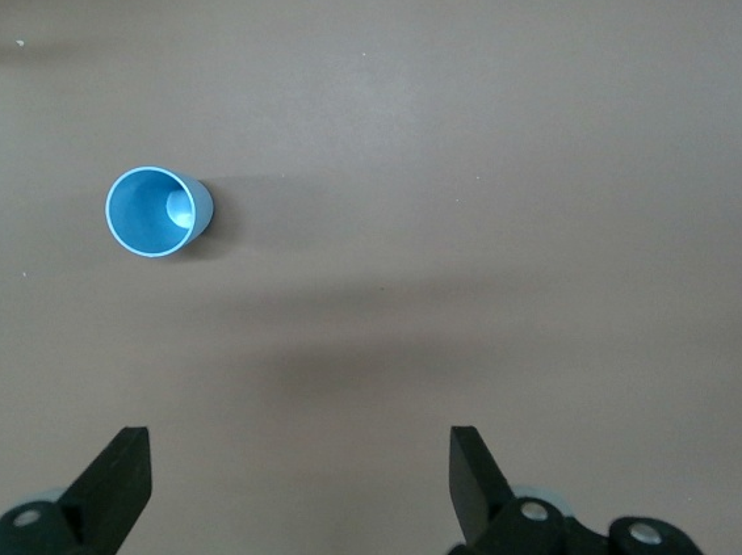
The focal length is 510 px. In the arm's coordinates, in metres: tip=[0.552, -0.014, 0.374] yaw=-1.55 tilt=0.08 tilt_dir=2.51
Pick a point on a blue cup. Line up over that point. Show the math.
Blue cup: at (159, 207)
Spot straight below the gripper: (341, 250)
Gap right in the picture ≈ -0.185 m
Gap up in the picture ≈ 0.050 m
Picture right, in the arm's axes = (cos(yaw), sin(yaw)) = (cos(-1.55), sin(-1.55)) = (0.021, -1.000)
Picture up, in the arm's axes = (-sin(yaw), cos(yaw)) = (1.000, 0.021)
Move = gap right × picture right + gap up × picture up = -0.185 × (0.021, -1.000) + 0.050 × (1.000, 0.021) = (0.046, 0.186) m
New position = tip + move = (0.552, -0.014) + (0.046, 0.186) = (0.598, 0.172) m
Distance to move = √(0.046² + 0.186²) = 0.192 m
Lined up before moving (within 0.02 m)? 0.192 ≥ 0.02, so no
